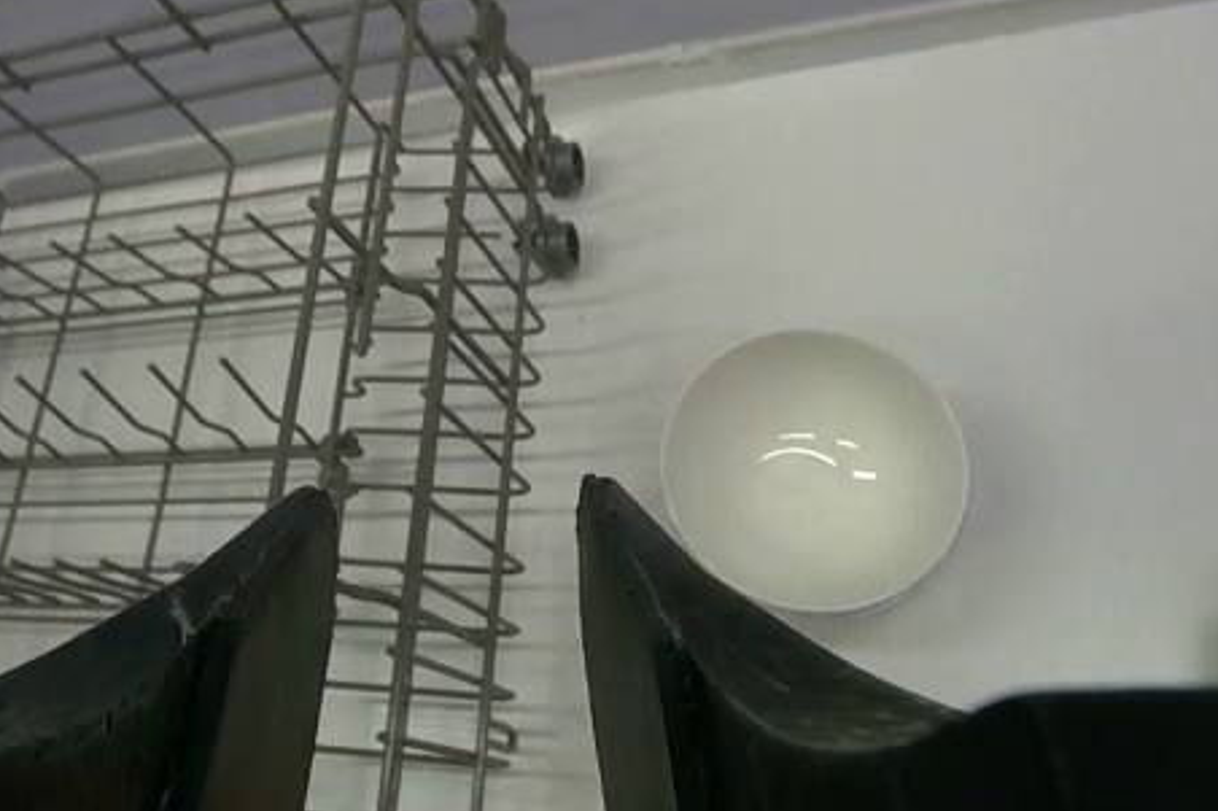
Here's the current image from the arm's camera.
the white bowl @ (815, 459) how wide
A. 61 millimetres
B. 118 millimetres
B. 118 millimetres
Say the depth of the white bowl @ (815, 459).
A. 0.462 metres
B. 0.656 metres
A. 0.462 metres
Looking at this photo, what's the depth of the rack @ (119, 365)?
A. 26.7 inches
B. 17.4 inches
A. 26.7 inches
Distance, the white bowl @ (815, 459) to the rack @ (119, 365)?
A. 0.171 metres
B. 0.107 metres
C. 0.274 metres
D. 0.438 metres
D. 0.438 metres
